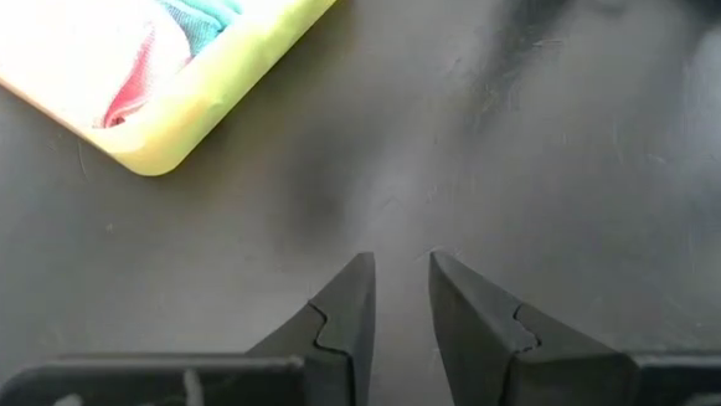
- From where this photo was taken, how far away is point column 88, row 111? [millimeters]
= 190
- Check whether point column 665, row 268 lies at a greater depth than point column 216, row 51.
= Yep
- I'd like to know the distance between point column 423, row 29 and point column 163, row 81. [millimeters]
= 196
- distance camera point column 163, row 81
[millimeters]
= 204
